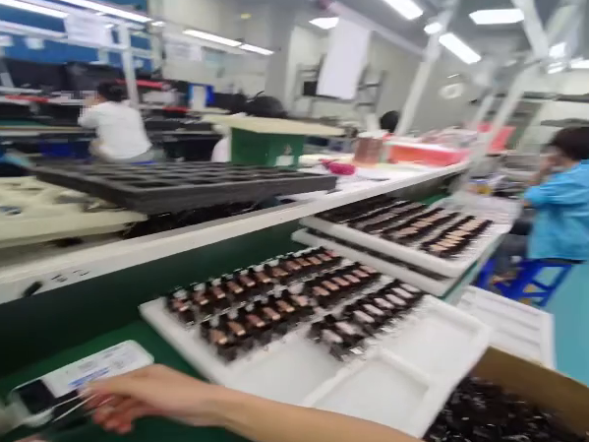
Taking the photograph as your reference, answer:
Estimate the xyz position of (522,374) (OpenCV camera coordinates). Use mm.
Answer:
(472, 418, 595)

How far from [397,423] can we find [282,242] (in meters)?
0.95

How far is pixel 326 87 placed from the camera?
1271 mm

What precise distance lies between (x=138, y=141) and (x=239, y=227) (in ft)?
8.27

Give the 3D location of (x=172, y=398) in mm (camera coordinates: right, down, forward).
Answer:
(-120, 229, 267)

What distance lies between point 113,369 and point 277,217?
15.95 inches

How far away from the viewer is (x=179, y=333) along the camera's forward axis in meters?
0.45

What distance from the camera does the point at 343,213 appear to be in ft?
3.07

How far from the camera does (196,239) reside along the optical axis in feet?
1.54

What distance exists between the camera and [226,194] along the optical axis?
43.8cm

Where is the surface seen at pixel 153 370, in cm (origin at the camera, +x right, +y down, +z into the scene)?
(-15.6, 21.7, 30.7)

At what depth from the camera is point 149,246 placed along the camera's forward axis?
16.40 inches

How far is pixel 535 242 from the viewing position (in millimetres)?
1779

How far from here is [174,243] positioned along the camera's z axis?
44.3 cm

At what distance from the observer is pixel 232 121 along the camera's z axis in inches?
32.28
